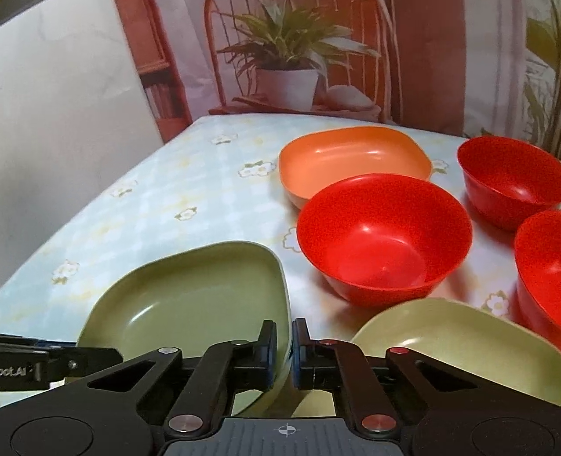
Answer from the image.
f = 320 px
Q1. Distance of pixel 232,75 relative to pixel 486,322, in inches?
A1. About 26.7 in

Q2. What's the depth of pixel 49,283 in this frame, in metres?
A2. About 0.312 m

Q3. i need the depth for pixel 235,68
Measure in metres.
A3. About 0.648 m

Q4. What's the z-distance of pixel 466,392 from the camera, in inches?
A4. About 2.3 in

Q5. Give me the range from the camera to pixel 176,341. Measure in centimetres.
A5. About 18.7 cm

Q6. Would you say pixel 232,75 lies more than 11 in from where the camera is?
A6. Yes

